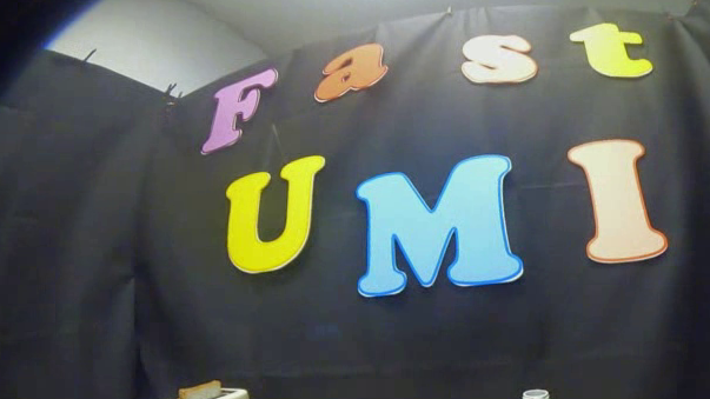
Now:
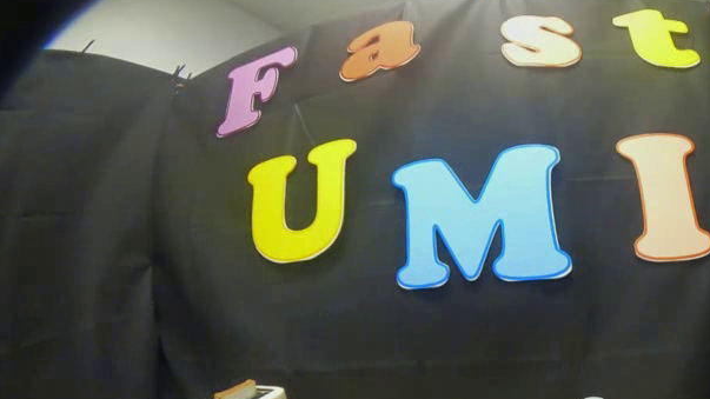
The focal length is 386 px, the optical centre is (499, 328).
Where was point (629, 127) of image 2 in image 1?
[581, 135]
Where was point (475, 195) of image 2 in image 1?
[431, 205]
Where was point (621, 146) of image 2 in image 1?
[572, 154]
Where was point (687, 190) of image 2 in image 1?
[638, 192]
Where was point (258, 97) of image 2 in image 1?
[240, 116]
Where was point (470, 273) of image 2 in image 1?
[426, 280]
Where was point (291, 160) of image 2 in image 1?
[265, 176]
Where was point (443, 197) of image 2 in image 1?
[402, 207]
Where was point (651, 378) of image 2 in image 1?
[608, 381]
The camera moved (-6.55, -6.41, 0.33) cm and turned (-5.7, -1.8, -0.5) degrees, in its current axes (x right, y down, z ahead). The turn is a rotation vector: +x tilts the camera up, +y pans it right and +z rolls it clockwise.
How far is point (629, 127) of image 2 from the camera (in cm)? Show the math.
In image 1: (581, 135)
Lens distortion: too large to triangulate
Depth: about 64.7 cm
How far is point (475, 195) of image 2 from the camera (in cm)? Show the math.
In image 1: (431, 205)
Lens distortion: too large to triangulate
Depth: about 71.0 cm
